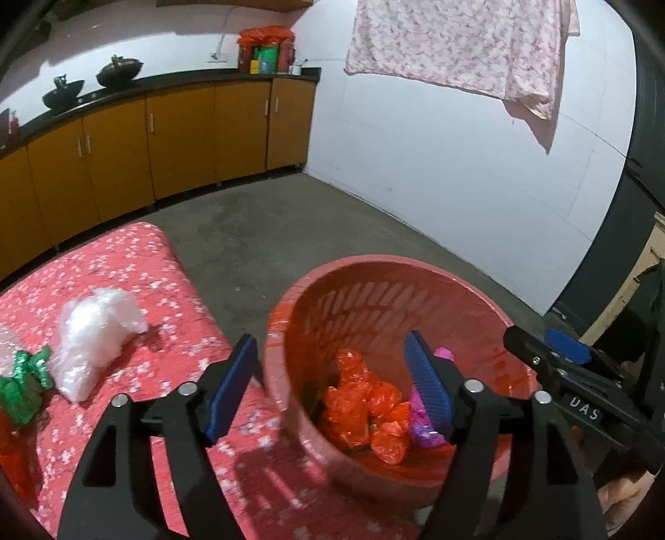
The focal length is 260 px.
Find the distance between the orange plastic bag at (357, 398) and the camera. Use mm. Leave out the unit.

299

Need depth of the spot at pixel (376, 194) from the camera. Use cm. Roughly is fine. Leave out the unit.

152

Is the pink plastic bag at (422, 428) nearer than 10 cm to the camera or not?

No

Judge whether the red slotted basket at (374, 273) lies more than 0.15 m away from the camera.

Yes

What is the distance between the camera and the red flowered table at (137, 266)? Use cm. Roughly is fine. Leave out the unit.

23

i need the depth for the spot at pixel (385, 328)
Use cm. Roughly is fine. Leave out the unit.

36

